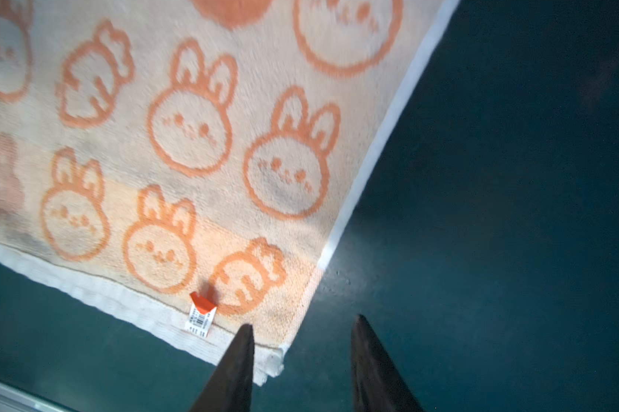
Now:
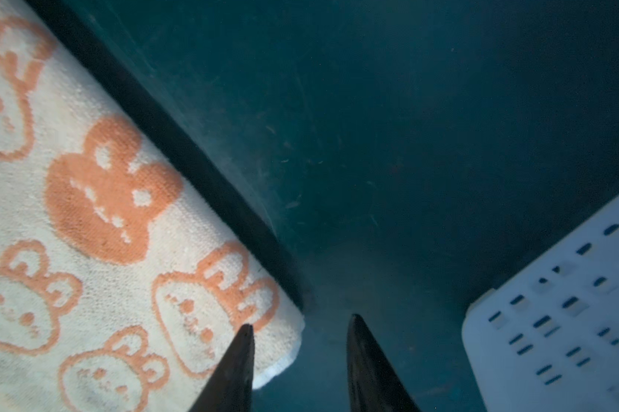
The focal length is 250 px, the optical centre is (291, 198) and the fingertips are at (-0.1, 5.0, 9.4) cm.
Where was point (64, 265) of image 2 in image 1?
[217, 47]
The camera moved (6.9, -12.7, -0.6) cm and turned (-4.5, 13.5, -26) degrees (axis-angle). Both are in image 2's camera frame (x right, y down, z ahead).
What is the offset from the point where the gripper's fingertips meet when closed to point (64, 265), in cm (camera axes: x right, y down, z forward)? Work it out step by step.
In image 1: (217, 47)
Lens distortion: small
With the camera's turn undone = (217, 47) rotated by (4.5, -13.5, 26) degrees = (235, -27)
Parallax in y = -27 − 265 = -292 px
Pixels from centre = -27 − 198 = -225 px
Depth = (focal length × move down − pixels from centre × move ahead) / parallax = (250 × (-12.7) − (-225) × (-0.6)) / (-292) = (-3175 − 135) / (-292) = -3310 / (-292) = 11.3 cm
Right of the camera ≈ -10.3 cm
Down from the camera ≈ 2.9 cm
Offset = (right, down, depth) − fingertips = (-10.3, 2.9, 11.3) − (-0.1, 5.0, 9.4) = (-10.2, -2.1, 1.9) cm
Between the fingers? no
